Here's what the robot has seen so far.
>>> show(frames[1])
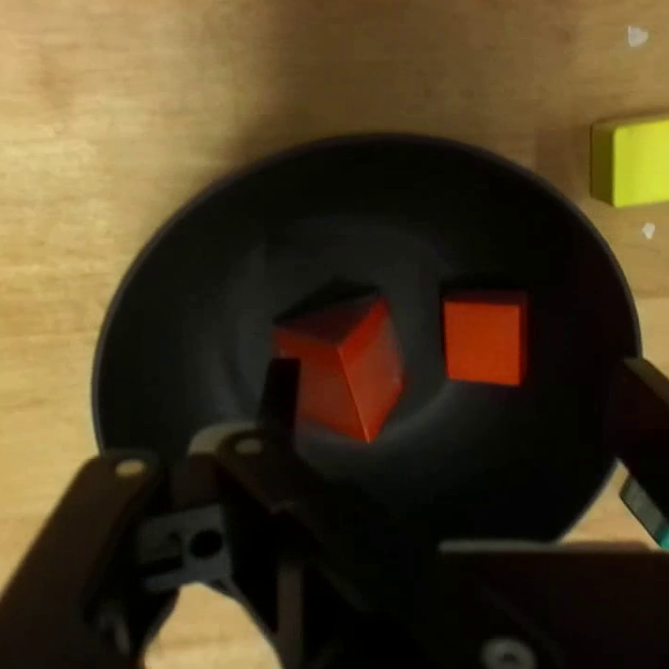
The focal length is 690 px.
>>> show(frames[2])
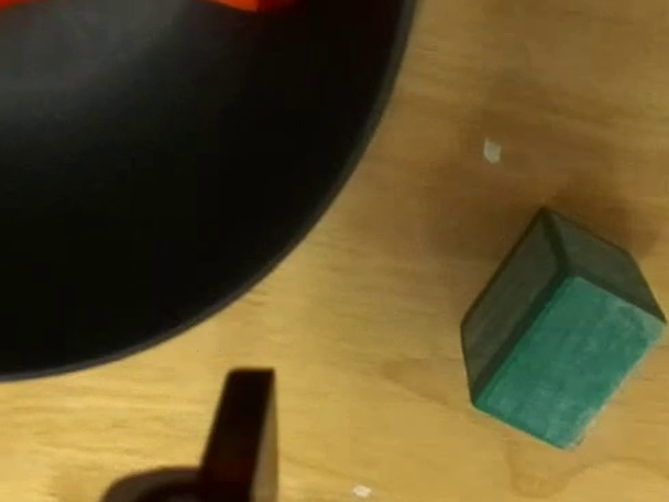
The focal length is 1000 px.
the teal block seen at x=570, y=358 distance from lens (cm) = 22.2
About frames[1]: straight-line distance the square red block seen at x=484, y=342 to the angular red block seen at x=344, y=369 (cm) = 5.7
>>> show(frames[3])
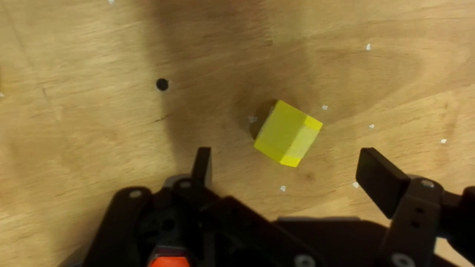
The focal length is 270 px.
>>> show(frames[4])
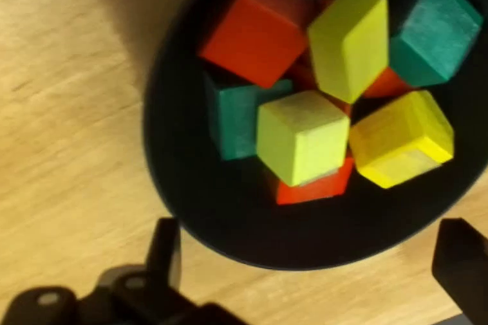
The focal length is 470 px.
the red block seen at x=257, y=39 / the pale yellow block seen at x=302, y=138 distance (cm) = 4.7
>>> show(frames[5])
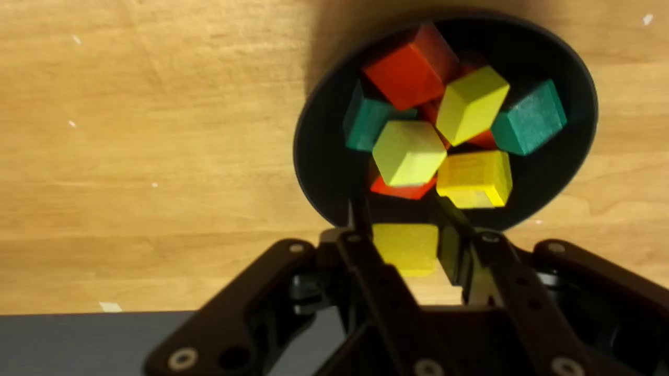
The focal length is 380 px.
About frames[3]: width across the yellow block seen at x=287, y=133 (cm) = 3.8
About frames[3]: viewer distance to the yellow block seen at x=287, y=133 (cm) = 19.9
